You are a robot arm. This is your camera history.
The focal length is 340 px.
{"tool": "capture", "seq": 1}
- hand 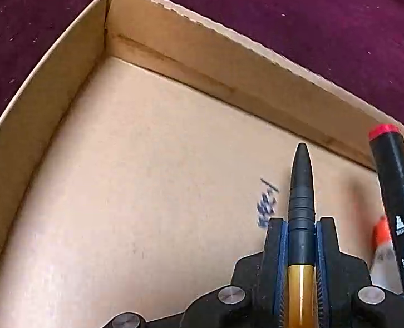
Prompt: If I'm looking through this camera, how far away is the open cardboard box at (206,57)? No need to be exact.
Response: 15 centimetres

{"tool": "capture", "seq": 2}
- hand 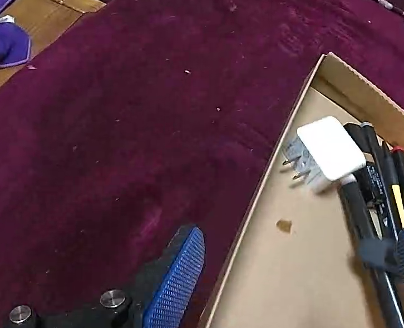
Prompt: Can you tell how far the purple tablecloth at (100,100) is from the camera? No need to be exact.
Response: 21 centimetres

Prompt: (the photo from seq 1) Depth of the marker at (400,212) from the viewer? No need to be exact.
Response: 11 centimetres

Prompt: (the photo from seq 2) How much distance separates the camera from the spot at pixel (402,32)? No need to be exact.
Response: 50 centimetres

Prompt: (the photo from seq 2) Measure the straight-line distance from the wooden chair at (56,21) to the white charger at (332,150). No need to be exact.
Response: 58 centimetres

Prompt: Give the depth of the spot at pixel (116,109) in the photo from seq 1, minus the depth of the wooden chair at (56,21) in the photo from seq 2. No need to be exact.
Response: -44 centimetres

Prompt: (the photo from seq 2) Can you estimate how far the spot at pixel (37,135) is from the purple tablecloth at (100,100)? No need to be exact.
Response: 5 centimetres

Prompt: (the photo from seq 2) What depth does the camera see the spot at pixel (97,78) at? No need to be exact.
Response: 21 centimetres

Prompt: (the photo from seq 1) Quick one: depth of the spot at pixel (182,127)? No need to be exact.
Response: 15 centimetres

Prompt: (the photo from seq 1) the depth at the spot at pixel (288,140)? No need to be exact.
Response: 17 centimetres

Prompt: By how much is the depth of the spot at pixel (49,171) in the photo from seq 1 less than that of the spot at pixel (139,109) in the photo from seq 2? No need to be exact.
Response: 9 centimetres

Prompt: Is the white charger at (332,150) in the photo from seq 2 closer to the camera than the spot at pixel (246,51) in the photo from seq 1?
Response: no

